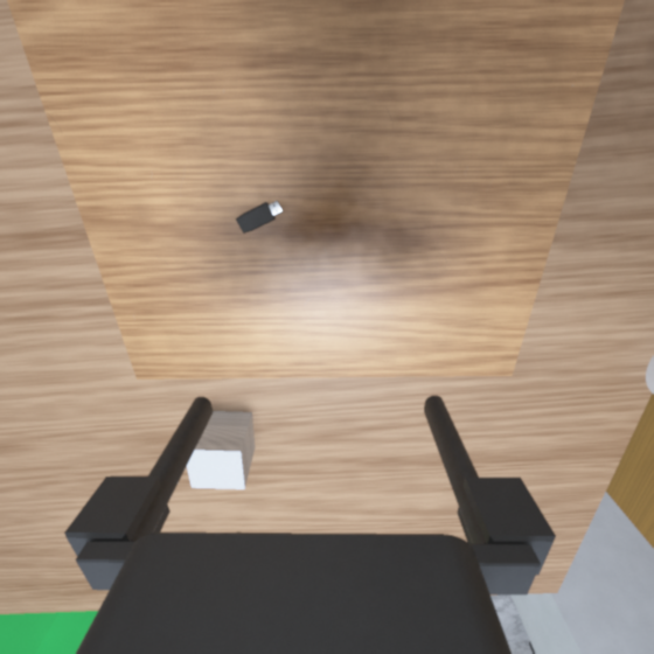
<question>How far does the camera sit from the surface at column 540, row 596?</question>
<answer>About 831 mm.</answer>
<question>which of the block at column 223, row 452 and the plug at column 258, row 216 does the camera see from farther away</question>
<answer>The block.</answer>
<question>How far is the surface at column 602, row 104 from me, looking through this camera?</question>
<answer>About 198 mm.</answer>
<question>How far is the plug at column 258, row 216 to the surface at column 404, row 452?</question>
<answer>About 262 mm.</answer>
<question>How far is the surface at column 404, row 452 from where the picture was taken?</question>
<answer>About 333 mm.</answer>
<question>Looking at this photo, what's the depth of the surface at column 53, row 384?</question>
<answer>About 294 mm.</answer>
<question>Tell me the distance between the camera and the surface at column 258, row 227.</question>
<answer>About 223 mm.</answer>
